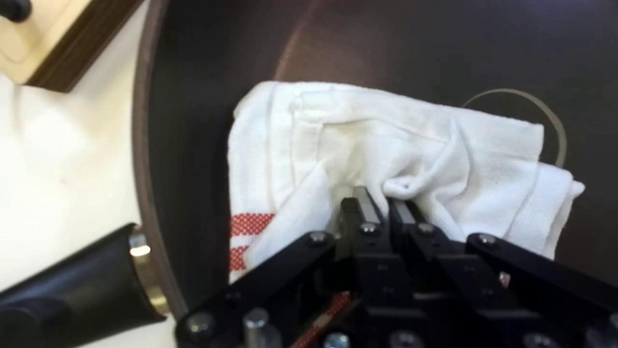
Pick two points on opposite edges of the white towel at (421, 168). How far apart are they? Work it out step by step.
True size ≈ 13.3 cm
Opposite edges: (230, 183), (538, 160)
Size in pixels = √((538 - 230)² + (183 - 160)²) = 309 px
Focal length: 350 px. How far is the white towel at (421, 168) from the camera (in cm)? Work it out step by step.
Distance = focal length × true size / size in pixels = 350 × 13.3 / 309 = 15.1 cm
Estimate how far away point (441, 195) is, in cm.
15.0
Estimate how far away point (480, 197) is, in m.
0.15
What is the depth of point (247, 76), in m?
0.18
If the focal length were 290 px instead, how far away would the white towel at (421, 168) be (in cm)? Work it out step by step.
Distance = focal length × true size / size in pixels = 290 × 13.3 / 309 = 12.5 cm
